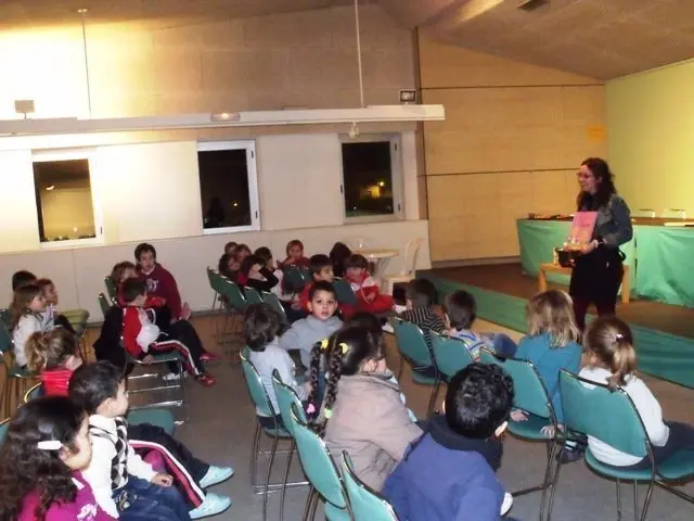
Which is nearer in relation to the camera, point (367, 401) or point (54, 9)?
point (367, 401)

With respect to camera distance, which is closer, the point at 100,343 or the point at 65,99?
the point at 100,343

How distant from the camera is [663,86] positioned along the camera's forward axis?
32.0ft

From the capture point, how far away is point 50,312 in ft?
17.1

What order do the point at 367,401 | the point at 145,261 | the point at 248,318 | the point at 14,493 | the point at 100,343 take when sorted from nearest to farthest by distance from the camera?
the point at 14,493
the point at 367,401
the point at 248,318
the point at 100,343
the point at 145,261

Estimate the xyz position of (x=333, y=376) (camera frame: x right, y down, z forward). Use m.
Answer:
(-0.05, 0.42, 2.70)

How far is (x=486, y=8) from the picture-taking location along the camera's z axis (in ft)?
28.5

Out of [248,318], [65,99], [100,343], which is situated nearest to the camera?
[248,318]

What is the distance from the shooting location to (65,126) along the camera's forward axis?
6.96 m

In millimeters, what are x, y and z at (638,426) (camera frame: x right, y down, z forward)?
(992, 563, 2525)

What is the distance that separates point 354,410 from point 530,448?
6.29 ft

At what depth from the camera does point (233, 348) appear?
7.11m

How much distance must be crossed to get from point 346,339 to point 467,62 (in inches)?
337

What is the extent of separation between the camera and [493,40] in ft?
32.6

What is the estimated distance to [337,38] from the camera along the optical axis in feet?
32.7

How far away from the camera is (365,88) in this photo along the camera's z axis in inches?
396

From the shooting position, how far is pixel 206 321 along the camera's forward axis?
8805 mm

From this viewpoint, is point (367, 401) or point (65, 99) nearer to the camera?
point (367, 401)

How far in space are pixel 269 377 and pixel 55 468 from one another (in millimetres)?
1771

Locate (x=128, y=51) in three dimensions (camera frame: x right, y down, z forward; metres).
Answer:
(-2.68, -2.56, 9.09)

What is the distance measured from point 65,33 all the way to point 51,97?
880 millimetres

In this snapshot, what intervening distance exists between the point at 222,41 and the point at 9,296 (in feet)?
13.4

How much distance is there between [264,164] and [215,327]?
7.95 feet
